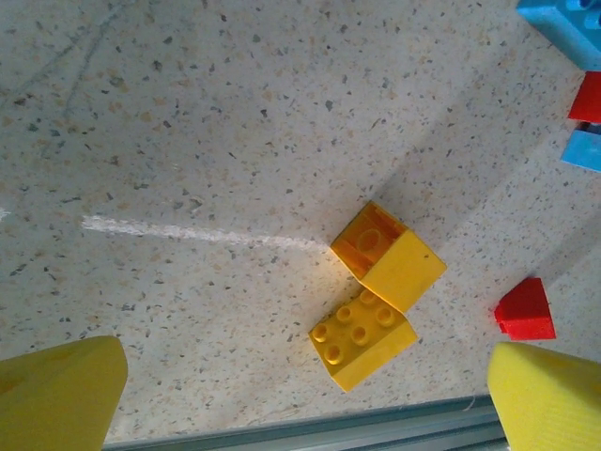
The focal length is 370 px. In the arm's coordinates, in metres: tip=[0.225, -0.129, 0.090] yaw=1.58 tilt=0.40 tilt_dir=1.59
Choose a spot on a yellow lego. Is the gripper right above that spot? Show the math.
Yellow lego: pixel (366, 333)
Spot straight below the gripper: (233, 225)
Gap right in the picture ~ 0.055 m
Gap up in the picture ~ -0.059 m
Picture right, in the arm's axes = (cos(yaw), sin(yaw)) = (cos(1.58), sin(1.58)) = (-0.009, 1.000)
Picture up, in the arm's axes = (-sin(yaw), cos(yaw)) = (-1.000, -0.009)
Move = gap right * picture right + gap up * picture up = 0.055 * (-0.009, 1.000) + (-0.059) * (-1.000, -0.009) = (0.059, 0.056) m
New position = tip + move = (0.225, -0.129) + (0.059, 0.056) = (0.284, -0.073) m
Distance to move = sqrt(0.059**2 + 0.056**2) = 0.081 m
Lined up (within 0.02 m)? 0.081 >= 0.02, so no
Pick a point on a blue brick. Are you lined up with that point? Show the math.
Blue brick: pixel (583, 149)
Spot straight below the gripper: (233, 225)
Gap right in the picture ~ 0.199 m
Gap up in the picture ~ 0.017 m
Picture right, in the arm's axes = (cos(yaw), sin(yaw)) = (cos(1.58), sin(1.58)) = (-0.009, 1.000)
Picture up, in the arm's axes = (-sin(yaw), cos(yaw)) = (-1.000, -0.009)
Move = gap right * picture right + gap up * picture up = 0.199 * (-0.009, 1.000) + 0.017 * (-1.000, -0.009) = (-0.019, 0.199) m
New position = tip + move = (0.225, -0.129) + (-0.019, 0.199) = (0.206, 0.070) m
Distance to move = sqrt((-0.019)**2 + 0.199**2) = 0.200 m
Lined up (within 0.02 m)? 0.200 >= 0.02, so no
